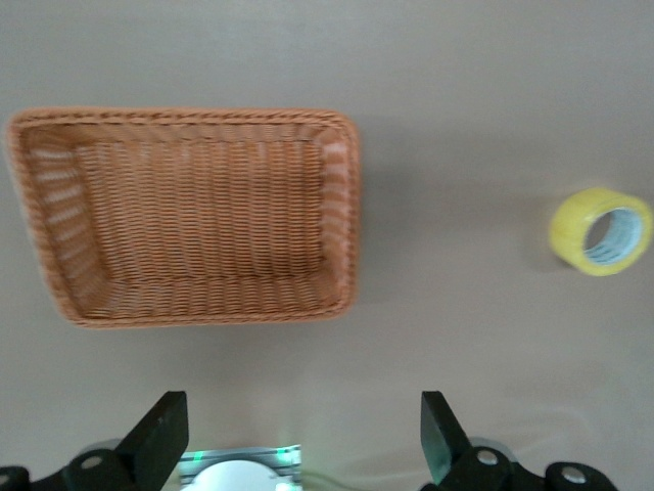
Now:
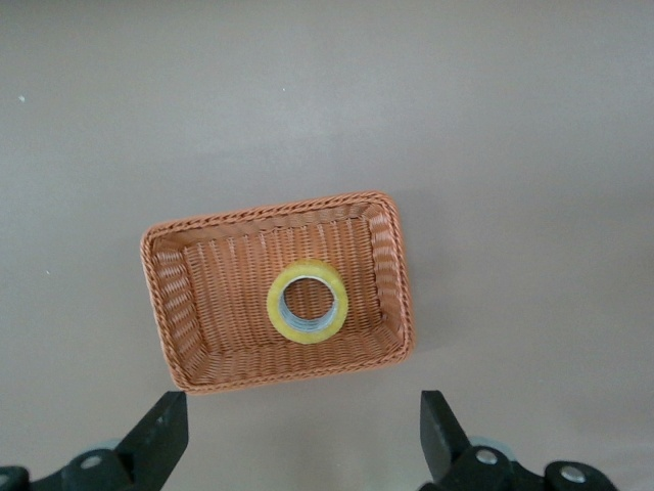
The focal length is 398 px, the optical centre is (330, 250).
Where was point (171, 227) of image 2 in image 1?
[50, 117]
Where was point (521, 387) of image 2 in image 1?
[457, 349]
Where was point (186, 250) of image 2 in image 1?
[80, 149]
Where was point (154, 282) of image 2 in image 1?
[31, 189]
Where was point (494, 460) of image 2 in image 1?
on the gripper
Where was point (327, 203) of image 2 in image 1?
[271, 117]
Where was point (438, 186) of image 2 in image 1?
[413, 117]
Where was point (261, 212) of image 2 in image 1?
[180, 115]
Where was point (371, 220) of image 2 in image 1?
[324, 147]
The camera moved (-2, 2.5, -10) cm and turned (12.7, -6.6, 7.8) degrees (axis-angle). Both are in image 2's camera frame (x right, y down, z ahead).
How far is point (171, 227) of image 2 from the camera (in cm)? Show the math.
Same point in image 1: (50, 117)
Lens distortion: small
Without the rotation = (50, 117) rotated by (-12.7, 6.6, -7.8) degrees = (114, 247)
Disparity in x = 114 − 171 = -57 px
Pixels from centre = 114 − 330 = -216 px
Depth = (focal length × move right − pixels from centre × move ahead) / disparity = (398 × (-2) − (-216) × (-10)) / (-57) = (-796 − 2160) / (-57) = -2956 / (-57) = 51.9 cm
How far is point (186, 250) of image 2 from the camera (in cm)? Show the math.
Same point in image 1: (80, 149)
Lens distortion: small
Without the rotation = (80, 149) rotated by (-12.7, 6.6, -7.8) degrees = (140, 271)
Disparity in x = 140 − 186 = -46 px
Pixels from centre = 140 − 330 = -190 px
Depth = (focal length × move right − pixels from centre × move ahead) / disparity = (398 × (-2) − (-190) × (-10)) / (-46) = (-796 − 1900) / (-46) = -2696 / (-46) = 58.6 cm
